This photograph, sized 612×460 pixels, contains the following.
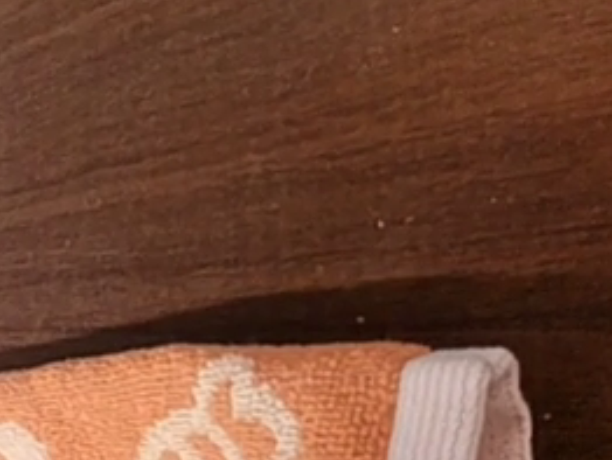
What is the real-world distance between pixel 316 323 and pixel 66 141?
80 millimetres

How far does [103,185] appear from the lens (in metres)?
0.171

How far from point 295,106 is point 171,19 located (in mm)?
40

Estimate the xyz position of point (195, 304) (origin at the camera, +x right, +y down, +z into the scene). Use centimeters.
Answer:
(-2.2, 1.5, 15.4)

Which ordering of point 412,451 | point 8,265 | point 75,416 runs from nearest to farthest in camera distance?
point 412,451 < point 75,416 < point 8,265

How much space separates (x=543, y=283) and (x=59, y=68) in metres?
0.126

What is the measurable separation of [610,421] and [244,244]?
74 millimetres

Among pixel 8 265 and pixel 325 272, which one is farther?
pixel 8 265

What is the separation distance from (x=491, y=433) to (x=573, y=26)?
0.065 m

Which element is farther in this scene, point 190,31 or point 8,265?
point 8,265

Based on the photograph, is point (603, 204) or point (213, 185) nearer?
point (603, 204)

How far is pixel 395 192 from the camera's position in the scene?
0.134m

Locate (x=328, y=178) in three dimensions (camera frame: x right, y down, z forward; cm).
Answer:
(0.4, -0.9, 14.1)

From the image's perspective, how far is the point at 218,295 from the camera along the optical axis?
0.151 meters

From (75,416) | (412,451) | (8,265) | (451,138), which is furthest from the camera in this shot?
(8,265)

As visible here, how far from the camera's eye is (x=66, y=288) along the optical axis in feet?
0.573

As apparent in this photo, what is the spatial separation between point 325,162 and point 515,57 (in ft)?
0.126

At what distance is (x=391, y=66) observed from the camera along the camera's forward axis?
0.447 ft

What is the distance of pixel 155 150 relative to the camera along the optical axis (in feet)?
0.537

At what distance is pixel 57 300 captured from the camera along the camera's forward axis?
6.93 inches

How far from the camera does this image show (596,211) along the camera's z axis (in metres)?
0.115

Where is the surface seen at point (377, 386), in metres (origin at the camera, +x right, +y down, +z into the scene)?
(0.010, 0.023, 0.113)

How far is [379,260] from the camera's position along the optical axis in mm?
134
